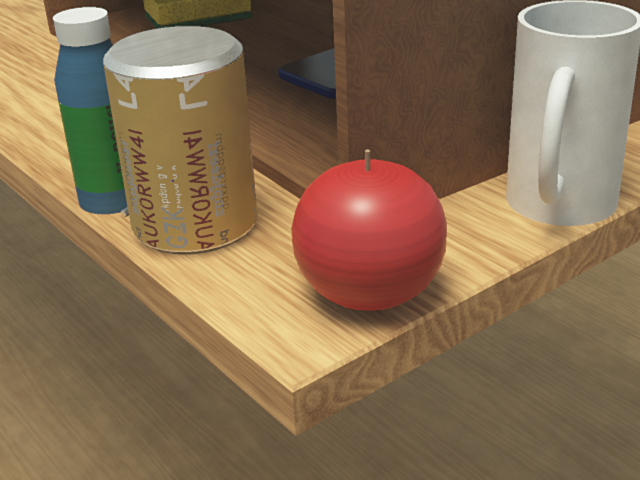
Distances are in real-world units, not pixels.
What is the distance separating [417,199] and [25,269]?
4.545 feet

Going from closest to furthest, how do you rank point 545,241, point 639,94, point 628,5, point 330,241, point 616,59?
point 330,241 → point 616,59 → point 545,241 → point 628,5 → point 639,94

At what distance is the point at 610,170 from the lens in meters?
0.52

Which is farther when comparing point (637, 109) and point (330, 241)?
point (637, 109)

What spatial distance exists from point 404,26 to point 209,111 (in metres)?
0.11

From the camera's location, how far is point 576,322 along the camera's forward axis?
1.48m

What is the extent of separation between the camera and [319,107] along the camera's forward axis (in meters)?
0.67

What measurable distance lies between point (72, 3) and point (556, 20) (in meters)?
0.51

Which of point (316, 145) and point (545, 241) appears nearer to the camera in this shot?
point (545, 241)

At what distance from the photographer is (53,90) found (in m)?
0.75

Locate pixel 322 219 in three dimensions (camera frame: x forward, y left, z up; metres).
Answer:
(0.430, -0.001, 0.010)

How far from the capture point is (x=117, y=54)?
0.48 metres

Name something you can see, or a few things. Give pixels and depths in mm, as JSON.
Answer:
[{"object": "bottle", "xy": [88, 109], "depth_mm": 529}]

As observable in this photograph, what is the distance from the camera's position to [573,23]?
0.53m

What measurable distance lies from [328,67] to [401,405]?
72.1 centimetres

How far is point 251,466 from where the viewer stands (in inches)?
48.51

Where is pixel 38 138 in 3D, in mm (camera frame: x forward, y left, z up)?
(668, 203, 73)

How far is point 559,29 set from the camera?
0.53 meters
